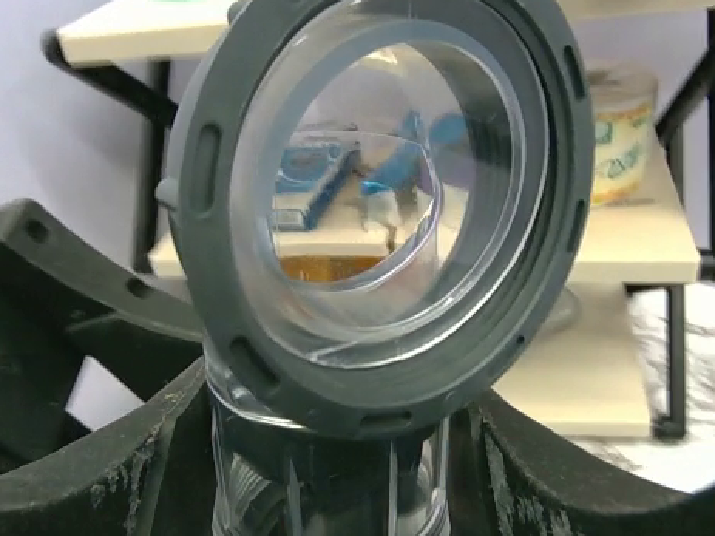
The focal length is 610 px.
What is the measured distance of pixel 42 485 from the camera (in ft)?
0.246

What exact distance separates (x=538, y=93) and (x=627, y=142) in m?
0.446

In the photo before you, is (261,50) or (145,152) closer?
(261,50)

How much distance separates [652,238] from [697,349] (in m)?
0.275

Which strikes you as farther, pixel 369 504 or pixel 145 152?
pixel 145 152

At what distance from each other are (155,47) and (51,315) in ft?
1.023

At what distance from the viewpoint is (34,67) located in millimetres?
543

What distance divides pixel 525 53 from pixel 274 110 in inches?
1.57

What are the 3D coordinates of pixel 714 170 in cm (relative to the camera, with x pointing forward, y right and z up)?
(46.9, 27.7, 7.5)

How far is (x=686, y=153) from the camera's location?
2.039 ft

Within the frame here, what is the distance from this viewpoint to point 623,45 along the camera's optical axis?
630mm

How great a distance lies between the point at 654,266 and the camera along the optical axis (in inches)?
18.10

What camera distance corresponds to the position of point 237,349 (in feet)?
0.277

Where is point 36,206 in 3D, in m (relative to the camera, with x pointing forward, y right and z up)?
(0.174, -0.092, 0.018)

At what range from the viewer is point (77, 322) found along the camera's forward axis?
17.7 centimetres

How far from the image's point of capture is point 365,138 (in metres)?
0.103

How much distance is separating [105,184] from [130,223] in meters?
0.053

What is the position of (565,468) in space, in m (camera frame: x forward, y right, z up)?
(0.081, 0.028, -0.027)

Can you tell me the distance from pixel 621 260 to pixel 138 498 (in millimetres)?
448

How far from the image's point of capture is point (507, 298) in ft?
0.341

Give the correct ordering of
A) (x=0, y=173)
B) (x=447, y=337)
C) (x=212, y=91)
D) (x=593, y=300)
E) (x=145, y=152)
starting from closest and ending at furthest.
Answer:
(x=212, y=91)
(x=447, y=337)
(x=0, y=173)
(x=145, y=152)
(x=593, y=300)

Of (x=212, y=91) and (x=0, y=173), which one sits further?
(x=0, y=173)

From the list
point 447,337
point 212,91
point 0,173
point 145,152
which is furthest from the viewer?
point 145,152
